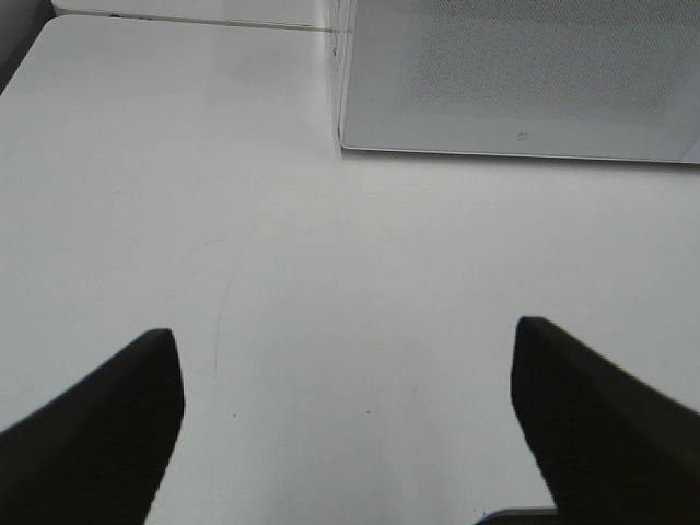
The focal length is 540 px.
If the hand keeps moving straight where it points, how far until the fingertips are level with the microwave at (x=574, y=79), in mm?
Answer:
382 millimeters.
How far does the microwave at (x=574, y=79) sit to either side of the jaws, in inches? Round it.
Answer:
Right by 8 inches.
